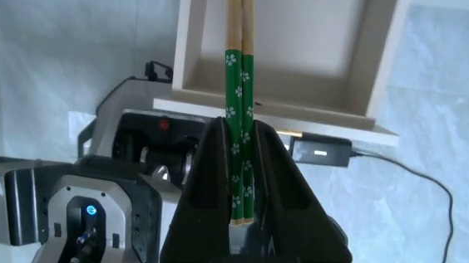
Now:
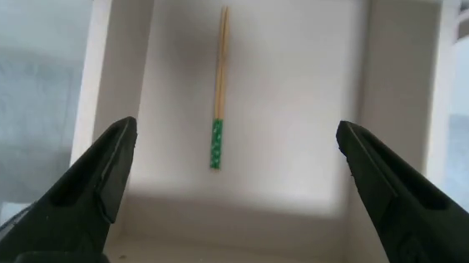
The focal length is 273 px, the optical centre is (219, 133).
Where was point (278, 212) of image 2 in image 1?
[299, 73]
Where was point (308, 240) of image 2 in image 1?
[317, 90]
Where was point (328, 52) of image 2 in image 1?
out of view
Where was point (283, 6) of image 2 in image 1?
out of view
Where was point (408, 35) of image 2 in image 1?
out of view
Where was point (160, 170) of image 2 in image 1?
[222, 45]
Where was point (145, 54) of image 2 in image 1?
out of view
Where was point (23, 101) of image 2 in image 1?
[103, 4]
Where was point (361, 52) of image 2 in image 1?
out of view
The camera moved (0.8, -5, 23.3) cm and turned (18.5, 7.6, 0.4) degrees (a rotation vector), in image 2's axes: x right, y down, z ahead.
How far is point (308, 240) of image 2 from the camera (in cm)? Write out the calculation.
In image 1: (317, 90)
Lens distortion: small
Without the rotation = (317, 90) rotated by (-18.5, -7.6, -0.4) degrees = (278, 178)
Disparity in y = 178 − 240 = -62 px
Pixels from centre = 178 − 133 = 45 px
Depth = (focal length × move down − pixels from centre × move ahead) ÷ disparity = (273 × (-5) − 45 × 23.3) ÷ (-62) = (-1365 − 1048.5) ÷ (-62) = -2413.5 ÷ (-62) = 38.9 cm
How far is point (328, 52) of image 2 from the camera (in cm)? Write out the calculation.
In image 1: out of view, so can't triangulate
Depth by eye ≈ 38.7 cm
